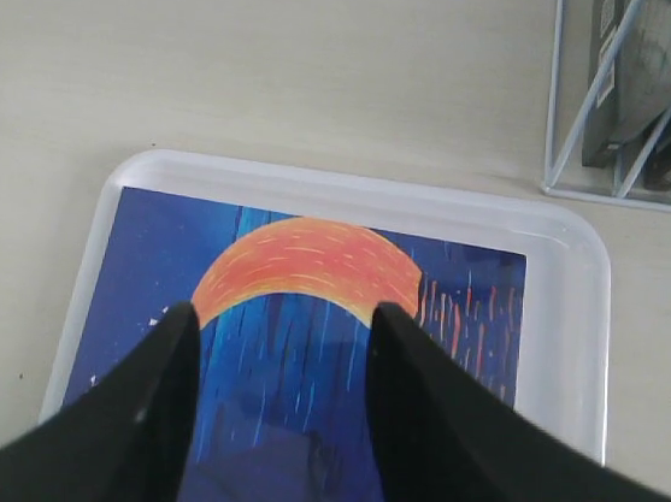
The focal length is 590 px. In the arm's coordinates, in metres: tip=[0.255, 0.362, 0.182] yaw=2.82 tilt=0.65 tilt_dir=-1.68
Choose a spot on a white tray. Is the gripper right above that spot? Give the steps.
White tray: pixel (565, 320)
Going straight down, the gripper lands at: (336, 350)
Gap right in the picture ≈ 0.110 m
Gap up in the picture ≈ 0.015 m
Picture right, in the arm's axes = (cos(yaw), sin(yaw)) = (cos(2.82), sin(2.82)) = (-0.949, 0.316)
Picture up, in the arm's axes = (-sin(yaw), cos(yaw)) = (-0.316, -0.949)
Move = gap right × picture right + gap up × picture up = 0.110 × (-0.949, 0.316) + 0.015 × (-0.316, -0.949) = (-0.109, 0.021) m
Goal = tip + move = (0.255, 0.362) + (-0.109, 0.021) = (0.146, 0.383) m
Length of the move = √((-0.109)² + 0.021²) = 0.111 m
Lined up (within 0.02 m)? 0.111 ≥ 0.02, so no
